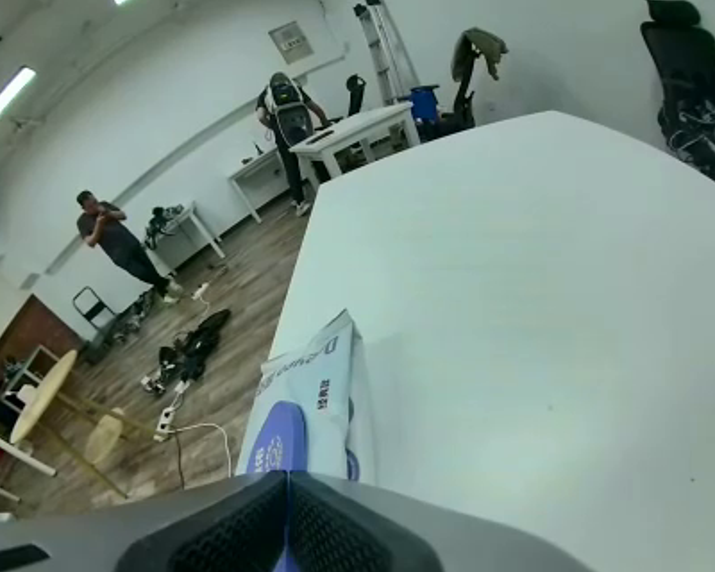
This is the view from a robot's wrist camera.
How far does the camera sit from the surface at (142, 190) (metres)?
2.846 m.

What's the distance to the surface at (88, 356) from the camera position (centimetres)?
237.6 cm.

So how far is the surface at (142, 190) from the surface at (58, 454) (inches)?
134.6 in.

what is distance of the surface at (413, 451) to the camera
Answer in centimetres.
14.8 cm.

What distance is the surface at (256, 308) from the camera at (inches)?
73.6 in.

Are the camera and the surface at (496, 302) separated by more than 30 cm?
No.

